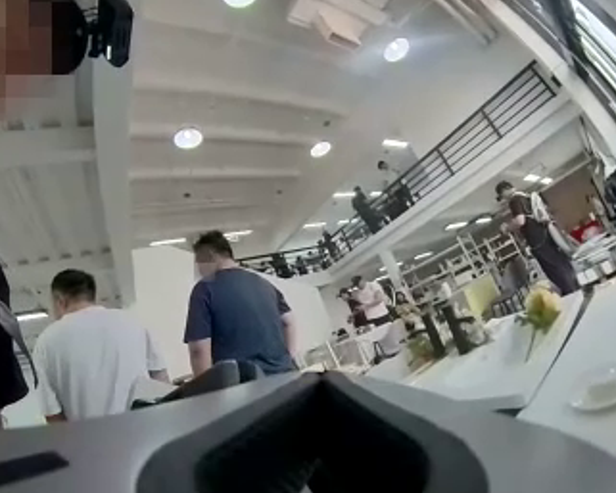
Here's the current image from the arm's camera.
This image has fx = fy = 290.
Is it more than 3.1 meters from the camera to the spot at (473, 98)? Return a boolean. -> true
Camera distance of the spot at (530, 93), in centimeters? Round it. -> 417 centimeters
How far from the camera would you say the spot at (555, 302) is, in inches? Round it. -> 32 inches
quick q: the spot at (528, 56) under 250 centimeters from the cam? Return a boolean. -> false
